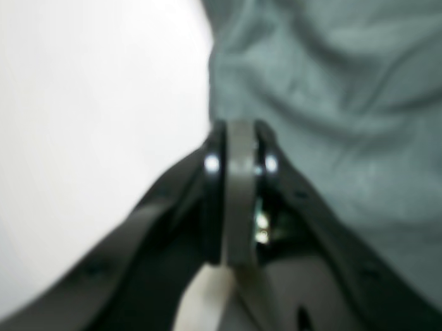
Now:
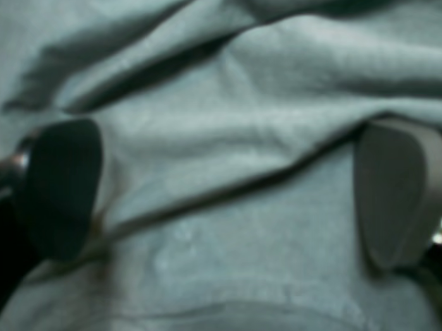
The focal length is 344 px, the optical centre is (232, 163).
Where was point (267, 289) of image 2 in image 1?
hidden
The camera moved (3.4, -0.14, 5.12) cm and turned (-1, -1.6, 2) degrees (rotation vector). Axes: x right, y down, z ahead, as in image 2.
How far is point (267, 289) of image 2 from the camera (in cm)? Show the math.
Same point in image 1: hidden, so can't triangulate
Estimated depth ≈ 9.6 cm
